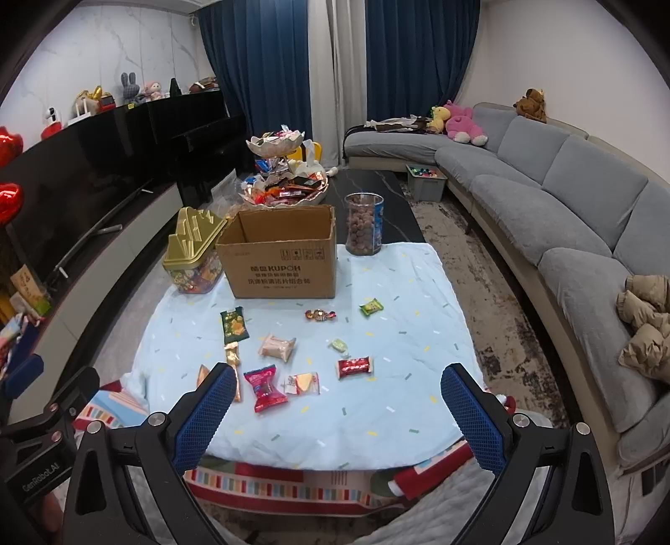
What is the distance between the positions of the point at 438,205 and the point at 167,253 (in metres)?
1.781

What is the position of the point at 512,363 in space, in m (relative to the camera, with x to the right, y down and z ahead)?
(0.671, 0.288, 0.808)

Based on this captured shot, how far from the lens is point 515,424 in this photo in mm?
61

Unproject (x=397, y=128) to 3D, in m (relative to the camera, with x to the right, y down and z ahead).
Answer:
(0.511, -1.396, 1.903)

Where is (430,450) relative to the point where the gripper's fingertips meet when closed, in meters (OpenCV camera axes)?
(0.132, 0.198, 0.178)

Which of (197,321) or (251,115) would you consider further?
(251,115)

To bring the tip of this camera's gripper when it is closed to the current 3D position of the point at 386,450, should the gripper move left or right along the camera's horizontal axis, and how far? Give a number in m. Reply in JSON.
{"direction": "right", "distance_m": 0.067}

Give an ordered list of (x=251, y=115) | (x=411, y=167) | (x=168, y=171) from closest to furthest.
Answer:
(x=168, y=171)
(x=411, y=167)
(x=251, y=115)

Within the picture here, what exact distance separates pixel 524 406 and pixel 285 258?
36.13 inches

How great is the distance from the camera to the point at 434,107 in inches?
80.86

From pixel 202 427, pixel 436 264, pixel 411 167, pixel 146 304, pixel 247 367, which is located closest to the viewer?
pixel 202 427

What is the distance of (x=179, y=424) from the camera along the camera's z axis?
6.2 cm

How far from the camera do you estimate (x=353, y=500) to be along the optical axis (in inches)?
14.53

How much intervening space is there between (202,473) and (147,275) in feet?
4.889

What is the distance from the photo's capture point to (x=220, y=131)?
1.844 metres

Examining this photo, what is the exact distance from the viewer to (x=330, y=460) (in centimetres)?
30.9

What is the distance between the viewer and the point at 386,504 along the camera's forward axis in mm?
337

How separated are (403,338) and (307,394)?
200 millimetres

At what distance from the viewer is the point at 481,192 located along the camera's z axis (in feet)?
3.689

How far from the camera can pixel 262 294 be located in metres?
0.549

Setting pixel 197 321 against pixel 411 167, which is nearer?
pixel 197 321

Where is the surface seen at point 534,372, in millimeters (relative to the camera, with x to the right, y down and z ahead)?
(765, 326, 759)

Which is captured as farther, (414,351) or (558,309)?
(558,309)

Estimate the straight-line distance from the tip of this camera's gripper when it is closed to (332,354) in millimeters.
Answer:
331

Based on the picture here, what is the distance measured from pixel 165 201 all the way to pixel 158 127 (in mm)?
643

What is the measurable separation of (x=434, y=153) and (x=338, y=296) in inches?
70.59

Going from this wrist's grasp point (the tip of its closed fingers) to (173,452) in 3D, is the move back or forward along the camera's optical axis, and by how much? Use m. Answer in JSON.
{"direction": "back", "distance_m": 0.076}
